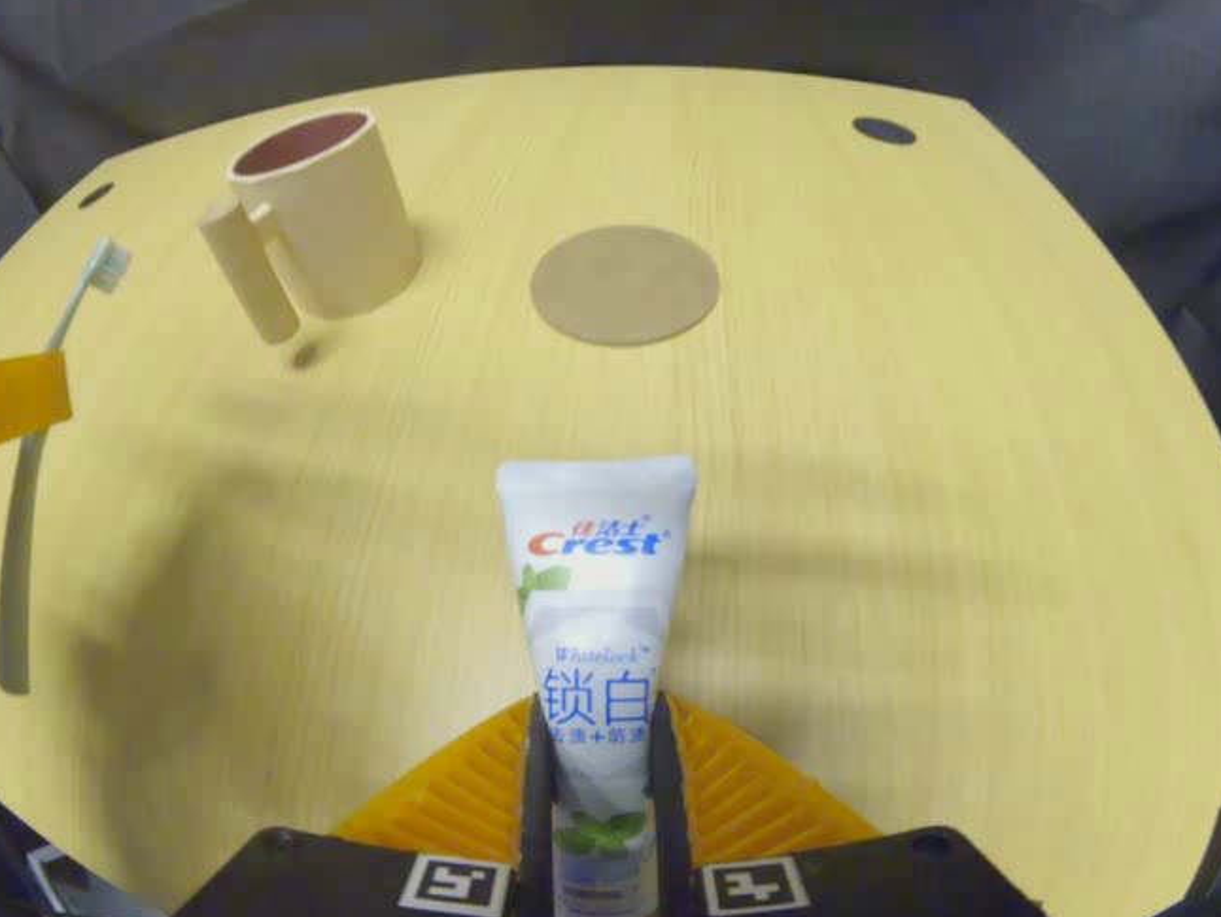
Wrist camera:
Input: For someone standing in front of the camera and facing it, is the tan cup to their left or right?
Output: right
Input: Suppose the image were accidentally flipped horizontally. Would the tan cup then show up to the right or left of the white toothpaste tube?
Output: right
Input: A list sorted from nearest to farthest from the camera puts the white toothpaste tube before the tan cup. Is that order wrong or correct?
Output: correct
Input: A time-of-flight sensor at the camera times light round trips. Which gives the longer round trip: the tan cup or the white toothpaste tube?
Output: the tan cup
